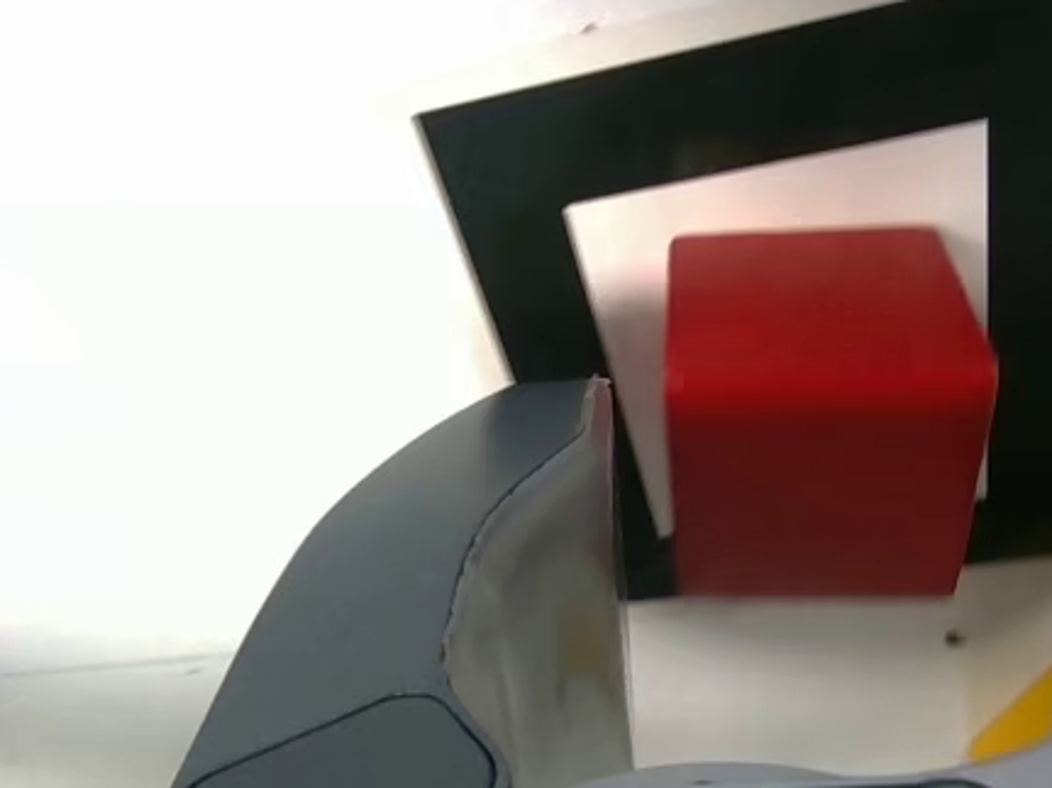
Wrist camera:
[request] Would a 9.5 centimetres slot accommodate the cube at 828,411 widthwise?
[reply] yep
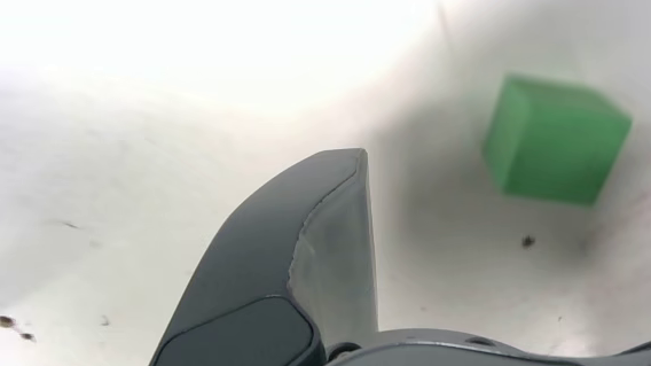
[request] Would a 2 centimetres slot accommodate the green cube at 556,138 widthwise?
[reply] nope
